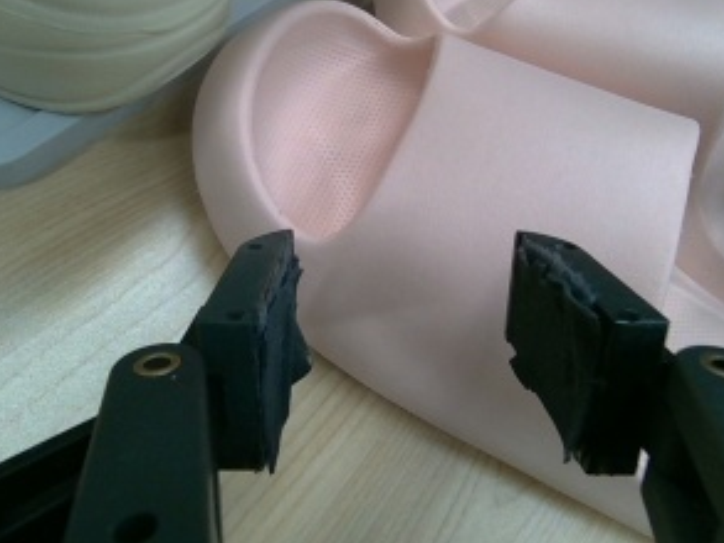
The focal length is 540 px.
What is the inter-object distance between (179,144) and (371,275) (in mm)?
85

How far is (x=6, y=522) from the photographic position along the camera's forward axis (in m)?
0.061

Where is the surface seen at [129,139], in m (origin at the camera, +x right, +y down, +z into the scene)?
(-0.076, -0.043, 0.172)

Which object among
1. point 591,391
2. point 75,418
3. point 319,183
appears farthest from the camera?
point 319,183

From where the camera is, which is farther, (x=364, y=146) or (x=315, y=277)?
(x=364, y=146)

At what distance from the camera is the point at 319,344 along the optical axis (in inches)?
6.29

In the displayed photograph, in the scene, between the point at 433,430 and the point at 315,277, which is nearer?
the point at 315,277

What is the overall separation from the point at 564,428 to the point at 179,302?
4.52 inches

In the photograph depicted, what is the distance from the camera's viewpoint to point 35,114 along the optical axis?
0.502 ft

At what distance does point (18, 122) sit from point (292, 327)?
0.377 feet

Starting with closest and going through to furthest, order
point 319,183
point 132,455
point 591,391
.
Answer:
point 132,455, point 591,391, point 319,183

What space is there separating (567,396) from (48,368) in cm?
12.9

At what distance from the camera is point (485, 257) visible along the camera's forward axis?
13.9 cm

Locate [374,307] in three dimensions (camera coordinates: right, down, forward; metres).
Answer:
(0.003, 0.010, 0.146)

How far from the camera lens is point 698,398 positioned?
0.066 metres

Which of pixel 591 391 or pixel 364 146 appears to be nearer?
pixel 591 391

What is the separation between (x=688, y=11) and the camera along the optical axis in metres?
0.169

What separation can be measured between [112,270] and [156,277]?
1.3cm

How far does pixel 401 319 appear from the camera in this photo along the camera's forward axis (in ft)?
0.476

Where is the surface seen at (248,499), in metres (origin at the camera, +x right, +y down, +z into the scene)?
(-0.031, 0.063, 0.146)

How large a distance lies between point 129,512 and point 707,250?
0.268 metres

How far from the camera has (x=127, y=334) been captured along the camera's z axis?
150 millimetres

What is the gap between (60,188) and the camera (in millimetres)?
159
